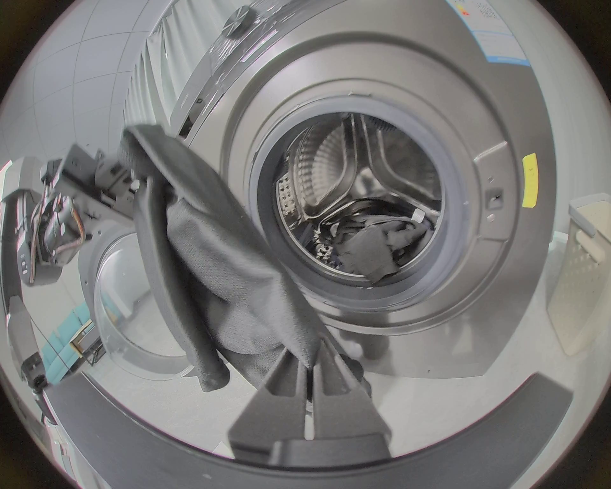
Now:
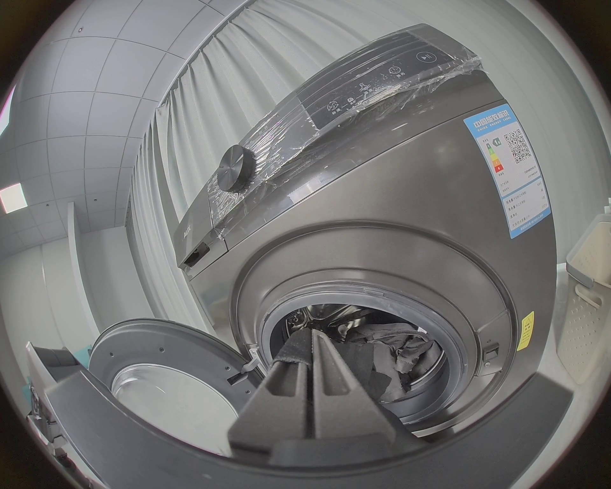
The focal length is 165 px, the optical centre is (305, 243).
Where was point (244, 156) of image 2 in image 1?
[248, 11]
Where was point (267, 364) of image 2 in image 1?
[253, 227]
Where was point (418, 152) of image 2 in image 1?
out of view
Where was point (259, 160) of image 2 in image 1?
[261, 12]
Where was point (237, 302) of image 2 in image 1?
[227, 155]
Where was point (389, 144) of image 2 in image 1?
out of view
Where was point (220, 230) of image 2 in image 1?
[218, 77]
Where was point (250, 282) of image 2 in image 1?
[242, 124]
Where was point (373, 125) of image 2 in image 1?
out of view
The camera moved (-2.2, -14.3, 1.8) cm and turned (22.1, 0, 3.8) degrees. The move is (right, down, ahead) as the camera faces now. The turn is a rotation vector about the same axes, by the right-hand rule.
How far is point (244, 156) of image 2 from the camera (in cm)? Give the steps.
Same point in image 1: (248, 11)
Lens distortion: too large to triangulate
Depth ~ 16.7 cm
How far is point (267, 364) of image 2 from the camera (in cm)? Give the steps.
Same point in image 1: (253, 227)
Lens distortion: too large to triangulate
Depth ~ 27.3 cm
